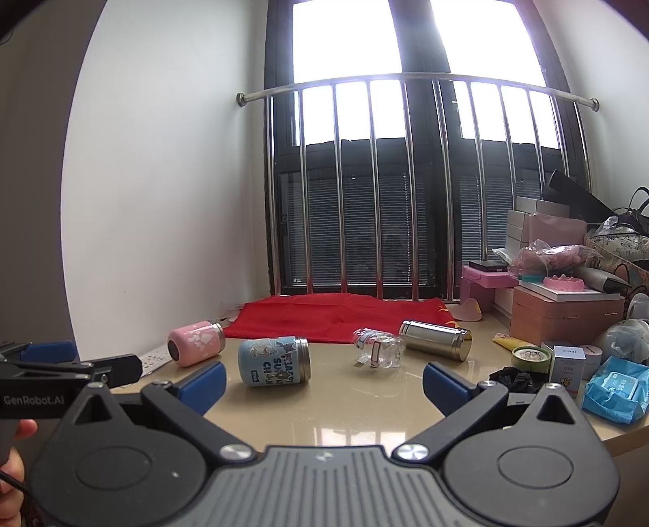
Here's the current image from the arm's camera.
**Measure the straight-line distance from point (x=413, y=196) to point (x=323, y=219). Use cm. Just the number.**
34.7

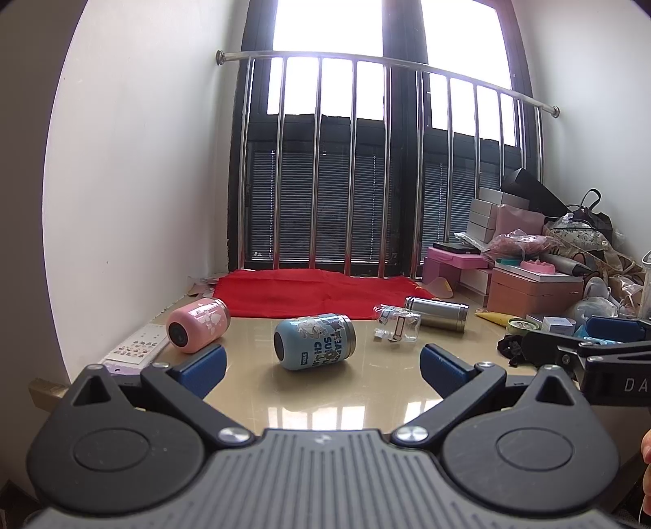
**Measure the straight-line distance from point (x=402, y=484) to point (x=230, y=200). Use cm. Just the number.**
116.7

